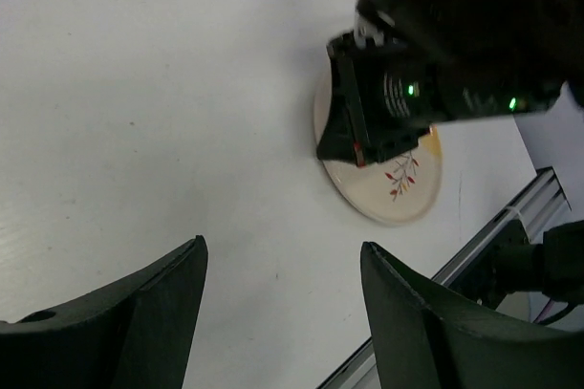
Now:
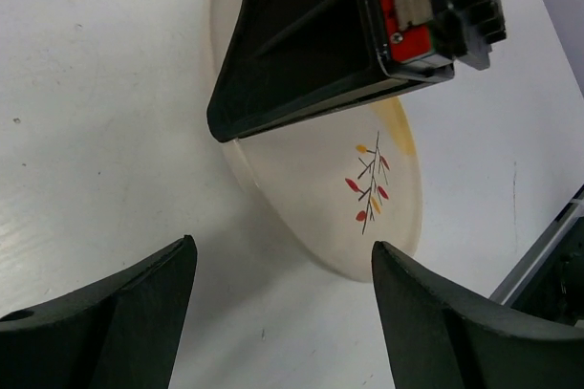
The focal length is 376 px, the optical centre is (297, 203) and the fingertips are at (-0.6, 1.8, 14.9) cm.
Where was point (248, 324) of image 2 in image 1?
[266, 268]
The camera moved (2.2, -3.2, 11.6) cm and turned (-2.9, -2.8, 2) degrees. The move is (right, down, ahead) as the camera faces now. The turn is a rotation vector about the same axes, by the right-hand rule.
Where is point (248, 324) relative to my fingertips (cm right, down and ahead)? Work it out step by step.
Match in image 1: (266, 268)
Lens distortion: small
Without the rotation = (266, 268) rotated by (2.9, 2.8, -2) degrees = (287, 249)
Parallax in y = 249 − 324 = -75 px
Pixels from centre = 249 − 203 = 46 px
Depth = (focal length × move down − pixels from centre × move ahead) ÷ parallax = (376 × (-3.2) − 46 × 11.6) ÷ (-75) = (-1203.2 − 533.6) ÷ (-75) = -1736.8 ÷ (-75) = 23.2 cm
Right of the camera = (x − centre x) × depth ÷ focal length = (248 − 297) × 23.2 ÷ 376 = -3.0 cm
Down from the camera = (y − centre y) × depth ÷ focal length = (324 − 203) × 23.2 ÷ 376 = 7.5 cm
Offset = (right, down, depth) − fingertips = (-3.0, 7.5, 23.2) − (-0.6, 1.8, 14.9) = (-2.4, 5.7, 8.3) cm
Between the fingers? no
